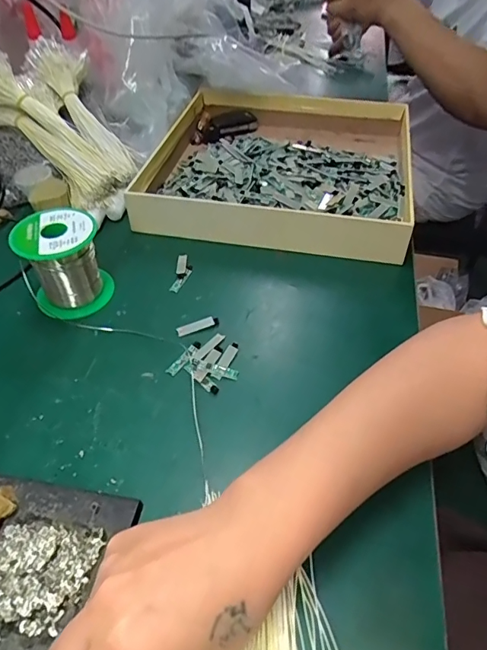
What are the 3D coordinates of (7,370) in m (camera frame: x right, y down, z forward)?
(-0.185, 0.036, 0.366)

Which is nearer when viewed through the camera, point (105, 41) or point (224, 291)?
point (224, 291)

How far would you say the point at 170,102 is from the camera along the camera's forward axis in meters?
0.552

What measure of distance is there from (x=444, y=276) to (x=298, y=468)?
786 mm

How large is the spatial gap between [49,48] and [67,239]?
261 mm

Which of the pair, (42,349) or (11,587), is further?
(42,349)

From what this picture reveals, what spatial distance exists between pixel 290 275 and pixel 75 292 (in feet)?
0.640

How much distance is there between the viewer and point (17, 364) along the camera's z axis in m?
0.370

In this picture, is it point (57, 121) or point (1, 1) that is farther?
point (1, 1)

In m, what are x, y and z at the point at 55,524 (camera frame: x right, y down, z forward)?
(-0.111, 0.118, 0.276)

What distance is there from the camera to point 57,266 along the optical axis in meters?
0.382

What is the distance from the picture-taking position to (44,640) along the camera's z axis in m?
0.239

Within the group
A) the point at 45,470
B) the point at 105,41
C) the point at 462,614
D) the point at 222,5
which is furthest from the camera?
the point at 222,5

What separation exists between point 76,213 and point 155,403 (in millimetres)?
174

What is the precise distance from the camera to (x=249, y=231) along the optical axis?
1.524 ft

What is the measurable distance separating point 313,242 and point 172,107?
0.257m

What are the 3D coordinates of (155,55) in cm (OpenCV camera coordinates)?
(-9.9, -30.3, 52.6)

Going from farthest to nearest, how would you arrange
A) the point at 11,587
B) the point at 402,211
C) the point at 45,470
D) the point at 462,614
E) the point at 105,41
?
the point at 105,41, the point at 402,211, the point at 462,614, the point at 45,470, the point at 11,587

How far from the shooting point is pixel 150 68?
0.533 m

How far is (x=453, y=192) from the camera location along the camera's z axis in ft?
3.030

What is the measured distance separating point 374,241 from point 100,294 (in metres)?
0.256

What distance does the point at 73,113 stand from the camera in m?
0.507

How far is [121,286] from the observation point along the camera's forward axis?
433mm
